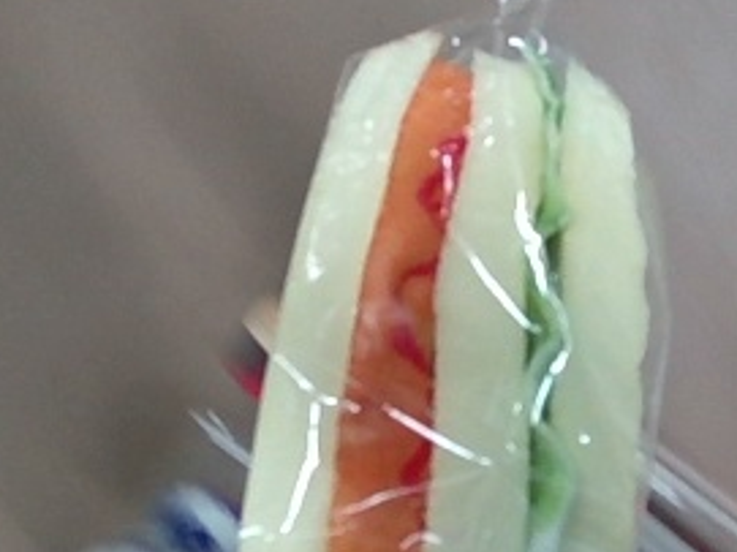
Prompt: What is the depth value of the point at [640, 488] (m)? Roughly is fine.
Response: The camera sees the point at [640, 488] at a depth of 0.45 metres.

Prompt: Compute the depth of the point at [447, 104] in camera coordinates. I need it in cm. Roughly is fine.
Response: In this image, the depth of the point at [447, 104] is roughly 15 centimetres.

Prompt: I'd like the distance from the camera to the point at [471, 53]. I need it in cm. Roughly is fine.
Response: In this image, the depth of the point at [471, 53] is roughly 15 centimetres.

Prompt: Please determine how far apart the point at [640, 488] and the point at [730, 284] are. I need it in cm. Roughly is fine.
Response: The distance separating the point at [640, 488] and the point at [730, 284] is roughly 10 centimetres.

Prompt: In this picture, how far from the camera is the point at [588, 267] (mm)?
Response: The distance from the camera to the point at [588, 267] is 136 millimetres.

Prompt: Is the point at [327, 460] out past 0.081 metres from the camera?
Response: yes

